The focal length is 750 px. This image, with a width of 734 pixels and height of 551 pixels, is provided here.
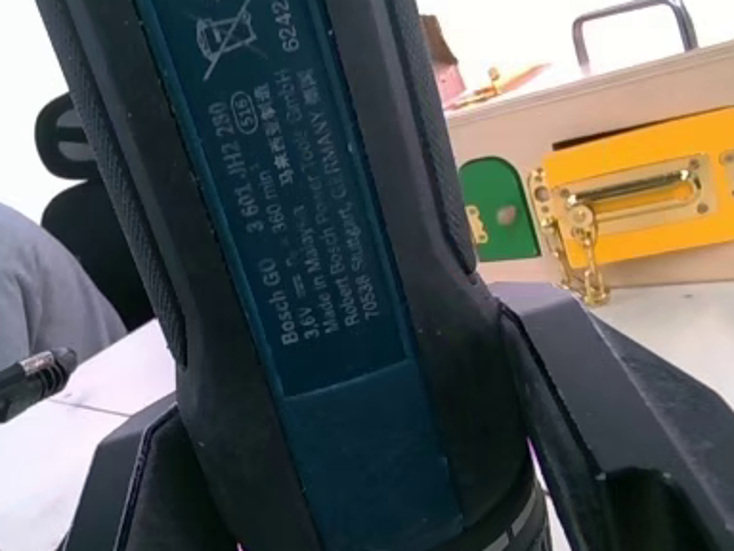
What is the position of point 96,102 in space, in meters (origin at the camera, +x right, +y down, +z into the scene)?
(-0.024, -0.015, 0.065)

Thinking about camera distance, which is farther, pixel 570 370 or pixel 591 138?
pixel 591 138

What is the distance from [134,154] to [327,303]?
2.1 cm

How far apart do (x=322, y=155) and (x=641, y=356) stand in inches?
1.35

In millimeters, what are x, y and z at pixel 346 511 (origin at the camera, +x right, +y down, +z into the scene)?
(-2, 23, 73)

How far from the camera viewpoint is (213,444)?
0.074 metres

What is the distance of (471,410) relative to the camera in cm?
7.5

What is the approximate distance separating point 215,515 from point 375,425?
0.076ft

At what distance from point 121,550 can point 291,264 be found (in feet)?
0.095

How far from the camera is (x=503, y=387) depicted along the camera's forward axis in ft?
0.252

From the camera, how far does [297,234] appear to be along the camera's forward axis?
6.6cm

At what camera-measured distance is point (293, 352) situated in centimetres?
6.9

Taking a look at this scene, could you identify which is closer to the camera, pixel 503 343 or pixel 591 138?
pixel 503 343

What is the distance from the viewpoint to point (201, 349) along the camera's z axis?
0.231 ft

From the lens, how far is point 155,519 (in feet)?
0.224

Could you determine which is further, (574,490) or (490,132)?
(490,132)

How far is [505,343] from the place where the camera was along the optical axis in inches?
3.04

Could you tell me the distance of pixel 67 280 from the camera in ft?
3.182

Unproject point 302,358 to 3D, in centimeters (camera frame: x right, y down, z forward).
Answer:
(-0.6, 0.8, 6.9)

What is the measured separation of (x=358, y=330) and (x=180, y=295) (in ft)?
0.055
